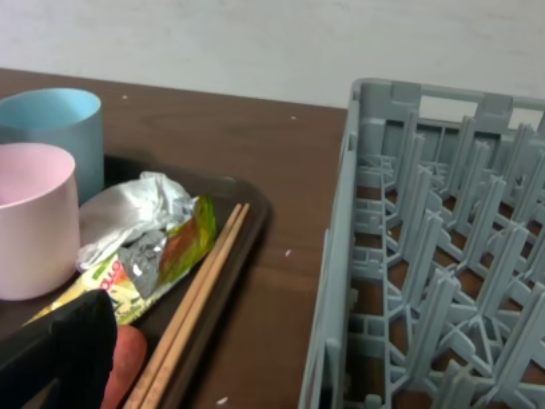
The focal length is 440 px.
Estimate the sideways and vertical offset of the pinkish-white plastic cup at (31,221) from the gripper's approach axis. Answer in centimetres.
The sideways and vertical offset from the gripper's axis to the pinkish-white plastic cup at (31,221) is 18.0 cm left and 6.2 cm down.
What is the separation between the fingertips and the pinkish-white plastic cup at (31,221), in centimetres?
About 23.8 cm from the pinkish-white plastic cup at (31,221).
